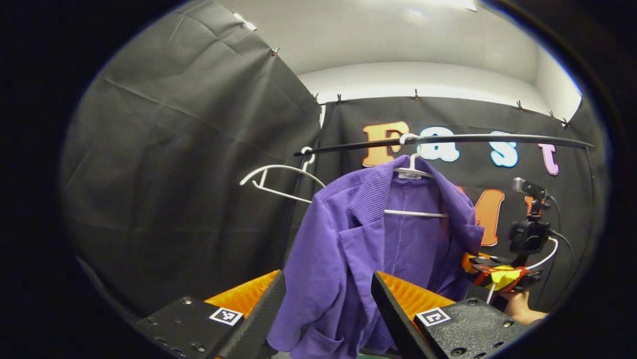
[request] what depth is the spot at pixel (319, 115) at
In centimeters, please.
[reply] About 123 centimeters from the camera.
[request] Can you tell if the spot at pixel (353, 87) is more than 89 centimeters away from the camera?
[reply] yes
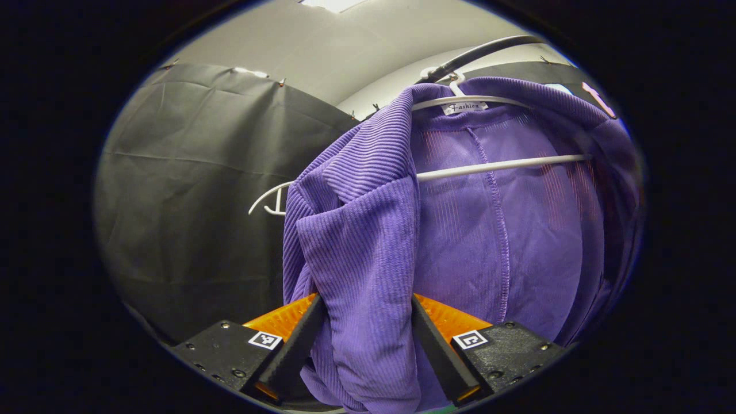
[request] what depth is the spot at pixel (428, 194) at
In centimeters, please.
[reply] About 16 centimeters from the camera.
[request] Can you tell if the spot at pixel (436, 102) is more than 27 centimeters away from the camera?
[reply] no
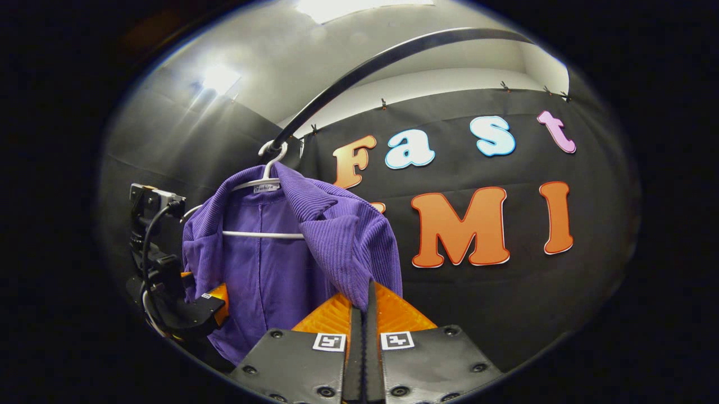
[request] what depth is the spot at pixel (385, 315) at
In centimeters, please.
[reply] About 9 centimeters from the camera.
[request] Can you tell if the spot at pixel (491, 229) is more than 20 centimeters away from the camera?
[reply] yes
